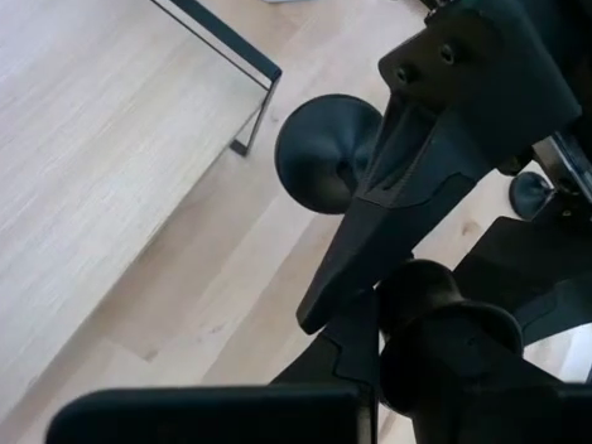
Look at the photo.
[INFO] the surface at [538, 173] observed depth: 51.6 cm
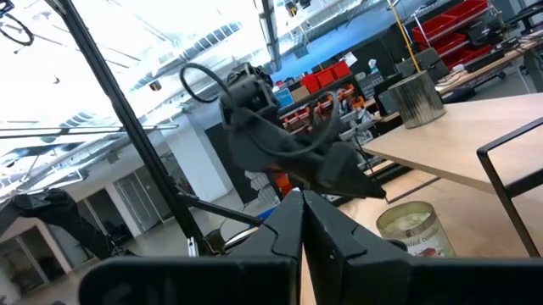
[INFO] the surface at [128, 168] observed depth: 439.1 cm
